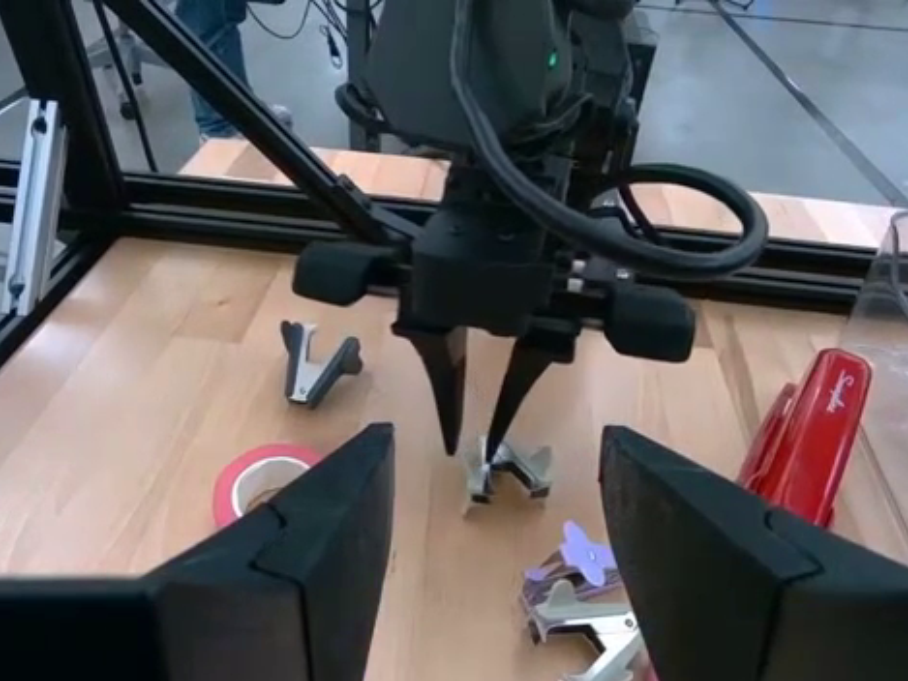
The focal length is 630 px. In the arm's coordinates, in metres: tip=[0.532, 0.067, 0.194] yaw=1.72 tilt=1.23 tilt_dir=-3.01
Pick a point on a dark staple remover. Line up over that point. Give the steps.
Dark staple remover: pixel (302, 387)
Where the gripper would land: below the picture
Error right in the picture ≈ -0.088 m
Error up in the picture ≈ 0.202 m
Picture right, in the arm's axes = (cos(yaw), sin(yaw)) = (cos(1.72), sin(1.72)) = (-0.149, 0.989)
Picture up, in the arm's axes = (-sin(yaw), cos(yaw)) = (-0.989, -0.149)
Move = error right × picture right + error up × picture up = -0.088 × (-0.149, 0.989) + 0.202 × (-0.989, -0.149) = (-0.187, -0.117) m
New position = tip + move = (0.532, 0.067) + (-0.187, -0.117) = (0.345, -0.050) m
Length of the move = √((-0.187)² + (-0.117)²) = 0.221 m
Lined up before the move (within 0.02 m)? 0.221 ≥ 0.02, so no
